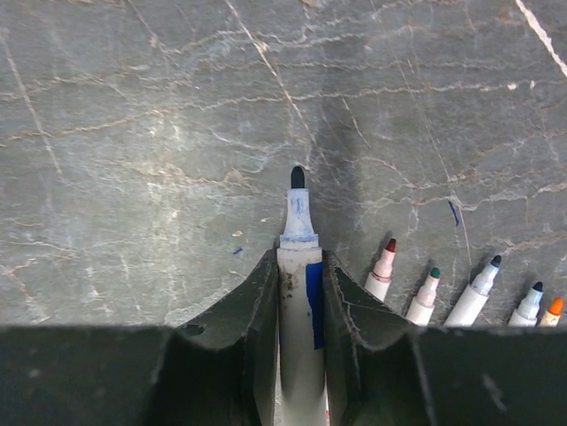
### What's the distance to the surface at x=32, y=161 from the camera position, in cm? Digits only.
14.6

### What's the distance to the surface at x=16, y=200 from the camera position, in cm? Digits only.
15.1

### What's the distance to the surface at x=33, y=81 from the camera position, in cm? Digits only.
13.7

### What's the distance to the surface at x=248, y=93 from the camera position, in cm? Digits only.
13.5

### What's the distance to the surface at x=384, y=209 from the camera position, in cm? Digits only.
14.6

